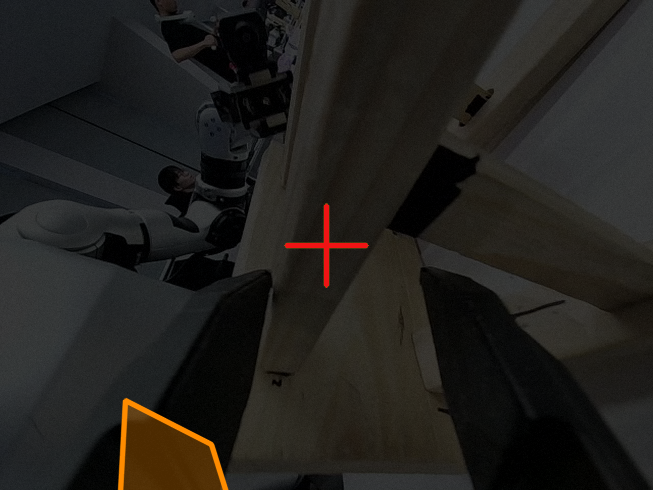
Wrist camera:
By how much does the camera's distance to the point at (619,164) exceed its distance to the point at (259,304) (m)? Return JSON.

{"result_m": 0.078}

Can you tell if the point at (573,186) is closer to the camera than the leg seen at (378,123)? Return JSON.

{"result": false}

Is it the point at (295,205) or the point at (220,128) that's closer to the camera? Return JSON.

{"result": "point at (295,205)"}

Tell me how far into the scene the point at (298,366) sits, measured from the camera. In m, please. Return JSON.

{"result_m": 0.121}

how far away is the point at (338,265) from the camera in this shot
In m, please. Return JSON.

{"result_m": 0.075}

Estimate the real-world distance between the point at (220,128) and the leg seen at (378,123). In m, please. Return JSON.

{"result_m": 0.397}

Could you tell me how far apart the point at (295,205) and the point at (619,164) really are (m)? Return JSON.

{"result_m": 0.189}

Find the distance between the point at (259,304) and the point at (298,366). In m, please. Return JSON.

{"result_m": 0.046}

